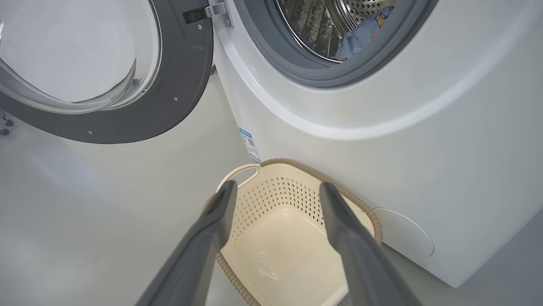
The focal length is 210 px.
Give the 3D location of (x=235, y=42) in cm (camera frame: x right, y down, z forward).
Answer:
(-7.0, -21.9, 41.0)

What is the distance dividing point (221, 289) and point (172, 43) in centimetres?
46.1

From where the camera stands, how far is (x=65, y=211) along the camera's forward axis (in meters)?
0.647

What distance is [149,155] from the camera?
825 mm

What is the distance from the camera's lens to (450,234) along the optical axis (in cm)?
24.2

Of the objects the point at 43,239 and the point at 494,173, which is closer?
the point at 494,173

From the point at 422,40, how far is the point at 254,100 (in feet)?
1.020

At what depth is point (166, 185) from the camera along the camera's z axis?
0.664m

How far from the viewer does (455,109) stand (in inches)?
6.87

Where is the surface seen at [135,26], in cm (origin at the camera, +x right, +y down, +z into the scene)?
(-22.5, -20.9, 33.6)

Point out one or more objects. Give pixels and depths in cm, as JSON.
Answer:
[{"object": "grey gasket", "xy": [275, 63], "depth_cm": 35.5}, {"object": "light-blue clothes", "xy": [360, 33], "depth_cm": 36.3}, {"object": "steel drum", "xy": [314, 25], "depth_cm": 47.0}]

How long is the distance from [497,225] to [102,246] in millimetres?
743

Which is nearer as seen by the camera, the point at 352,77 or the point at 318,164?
the point at 352,77

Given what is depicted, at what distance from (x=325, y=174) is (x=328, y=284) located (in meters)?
0.191

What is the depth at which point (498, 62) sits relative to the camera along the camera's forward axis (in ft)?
0.458

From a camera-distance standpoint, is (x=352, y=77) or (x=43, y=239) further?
(x=43, y=239)

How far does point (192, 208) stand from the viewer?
0.565 metres

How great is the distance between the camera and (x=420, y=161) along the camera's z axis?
0.225 metres
